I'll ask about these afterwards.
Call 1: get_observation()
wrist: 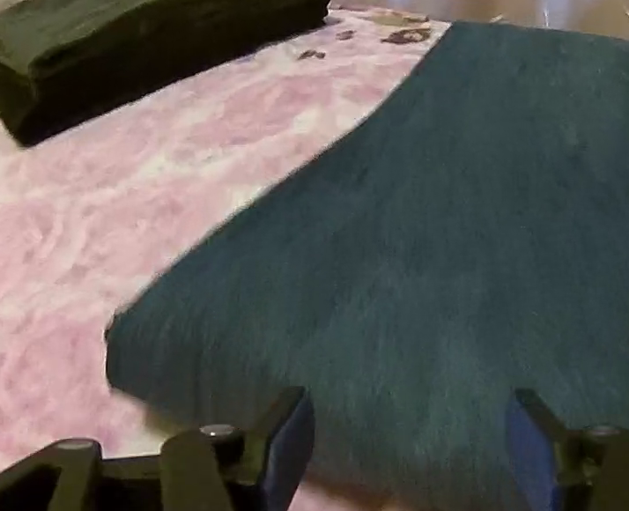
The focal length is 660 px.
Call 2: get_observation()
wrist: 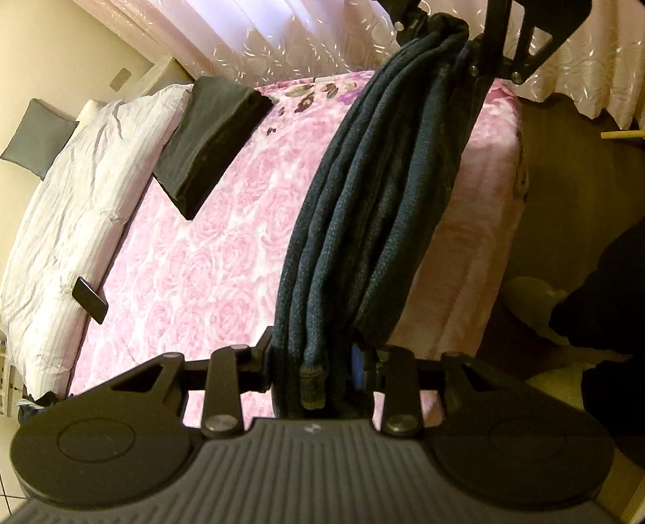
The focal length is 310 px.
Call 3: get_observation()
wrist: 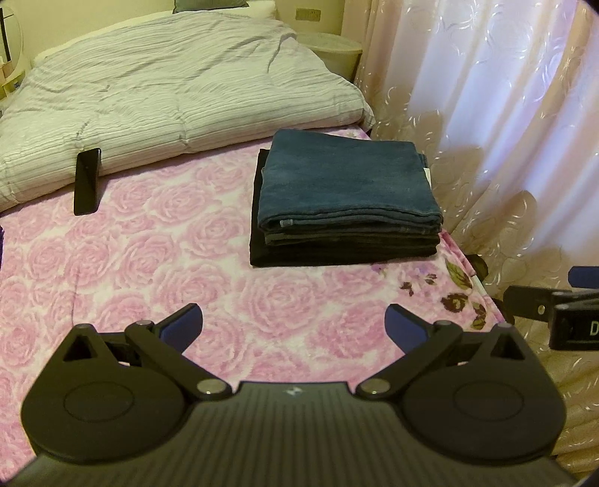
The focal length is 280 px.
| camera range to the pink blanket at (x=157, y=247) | 49.1 cm. |
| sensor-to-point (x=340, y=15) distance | 138.8 cm. |
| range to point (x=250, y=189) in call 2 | 57.2 cm. |
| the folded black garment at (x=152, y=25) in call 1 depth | 51.6 cm. |
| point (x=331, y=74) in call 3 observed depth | 75.8 cm. |
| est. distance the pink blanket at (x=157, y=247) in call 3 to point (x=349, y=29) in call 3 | 171.0 cm. |
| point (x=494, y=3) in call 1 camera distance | 93.5 cm. |
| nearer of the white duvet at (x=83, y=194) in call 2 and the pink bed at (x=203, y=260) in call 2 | The pink bed. |
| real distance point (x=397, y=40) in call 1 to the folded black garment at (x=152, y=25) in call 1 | 20.7 cm. |
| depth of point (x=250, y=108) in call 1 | 45.3 cm. |
